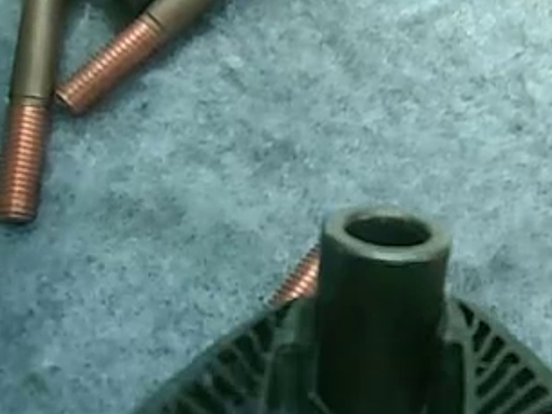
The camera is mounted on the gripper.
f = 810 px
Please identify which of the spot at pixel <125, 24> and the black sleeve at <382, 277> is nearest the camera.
The black sleeve at <382, 277>
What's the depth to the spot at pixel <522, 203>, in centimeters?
19.1 cm
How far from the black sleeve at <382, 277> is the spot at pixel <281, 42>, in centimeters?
11.2 cm
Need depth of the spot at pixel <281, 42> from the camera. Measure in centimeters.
21.1 cm
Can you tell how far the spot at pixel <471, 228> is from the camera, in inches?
7.5 in
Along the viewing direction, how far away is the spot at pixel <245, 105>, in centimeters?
20.7 cm
